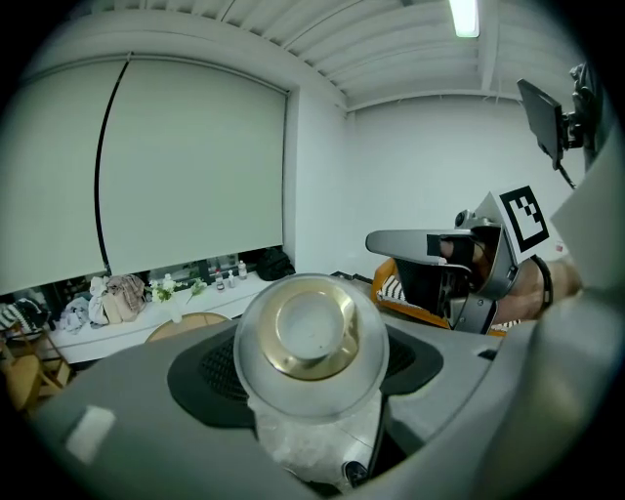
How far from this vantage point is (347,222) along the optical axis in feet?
7.754

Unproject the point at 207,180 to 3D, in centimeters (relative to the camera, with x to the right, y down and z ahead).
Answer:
(-91.2, -59.2, 107.0)

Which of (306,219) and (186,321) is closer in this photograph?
(186,321)

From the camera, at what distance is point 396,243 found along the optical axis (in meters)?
0.138

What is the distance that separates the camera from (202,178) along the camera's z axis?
1.036m

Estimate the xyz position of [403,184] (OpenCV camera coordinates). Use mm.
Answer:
(1251, -867, 1731)

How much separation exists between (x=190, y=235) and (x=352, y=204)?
2.155 meters

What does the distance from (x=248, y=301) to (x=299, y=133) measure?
1.892 metres

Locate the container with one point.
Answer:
(310, 337)

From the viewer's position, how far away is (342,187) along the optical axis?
2.152 meters

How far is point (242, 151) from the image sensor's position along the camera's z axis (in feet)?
4.017

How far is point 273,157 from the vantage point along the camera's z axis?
1.480 meters

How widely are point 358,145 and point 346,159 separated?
0.304 metres

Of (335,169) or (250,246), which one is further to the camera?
(335,169)

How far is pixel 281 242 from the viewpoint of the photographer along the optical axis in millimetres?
1800

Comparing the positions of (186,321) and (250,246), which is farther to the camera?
(250,246)

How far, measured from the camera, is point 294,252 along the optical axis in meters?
1.728

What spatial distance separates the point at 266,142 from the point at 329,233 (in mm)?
1427
